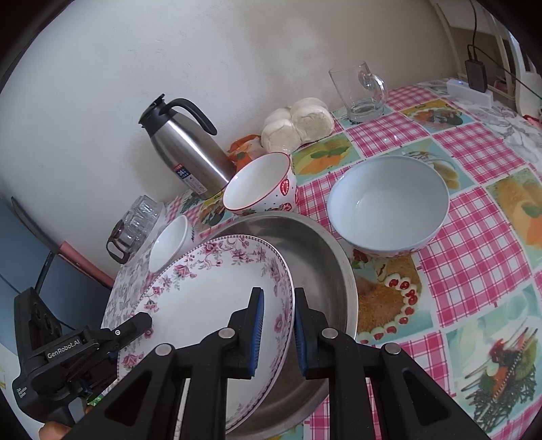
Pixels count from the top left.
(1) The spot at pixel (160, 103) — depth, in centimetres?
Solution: 33.5 cm
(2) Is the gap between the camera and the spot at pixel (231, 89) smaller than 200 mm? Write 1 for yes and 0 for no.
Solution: 0
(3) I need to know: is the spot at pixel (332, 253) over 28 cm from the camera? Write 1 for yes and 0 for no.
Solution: 0
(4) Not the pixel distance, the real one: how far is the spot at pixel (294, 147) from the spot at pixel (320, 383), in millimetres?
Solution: 390 mm
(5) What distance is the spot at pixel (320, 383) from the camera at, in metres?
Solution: 0.103 m
